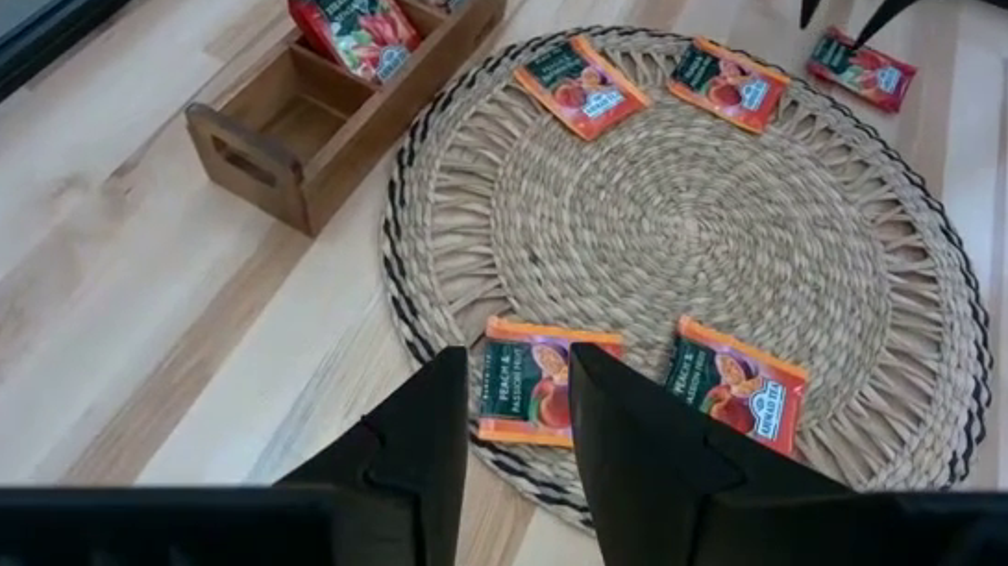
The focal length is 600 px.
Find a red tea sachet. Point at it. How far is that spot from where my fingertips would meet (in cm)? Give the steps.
Where the fingertips would meet: at (523, 374), depth ≈ 11.0 cm
Red tea sachet: at (864, 71), depth ≈ 46.8 cm
Forward = object depth − fingertip depth = 46.8 − 11.0 = 35.8 cm
Right of the fingertips ≈ 30.3 cm
Down from the fingertips ≈ -17.6 cm
Straight-line distance = √(forward² + right² + down²) = √(35.8² + 30.3² + (-17.6)²) = 50.1 cm
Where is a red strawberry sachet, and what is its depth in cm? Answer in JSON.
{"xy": [346, 13], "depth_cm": 36.3}
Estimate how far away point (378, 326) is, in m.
0.33
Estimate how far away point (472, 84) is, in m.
0.42
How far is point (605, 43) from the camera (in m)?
0.45
